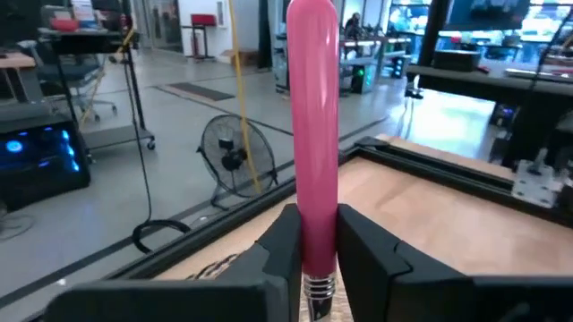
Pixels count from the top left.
<question>Determine the distance from the spot at <154, 24> to the spot at <25, 65>.
A: 5.3 feet B: 3.1 feet C: 16.1 feet D: 9.3 feet</question>
<answer>C</answer>
<question>Is the distance from the camera to the spot at <42, 268> smaller than the distance from the camera to the spot at <380, 285>?
A: No B: Yes</question>
<answer>A</answer>
<question>So how far away from us is the spot at <128, 155> in this picture?
A: 24.4 feet B: 17.0 feet C: 8.2 feet D: 11.8 feet</question>
<answer>C</answer>
<question>How much extra depth does the spot at <154, 24> have over the spot at <96, 134>?
A: 5.8 feet B: 11.1 feet C: 41.3 feet D: 21.4 feet</question>
<answer>B</answer>
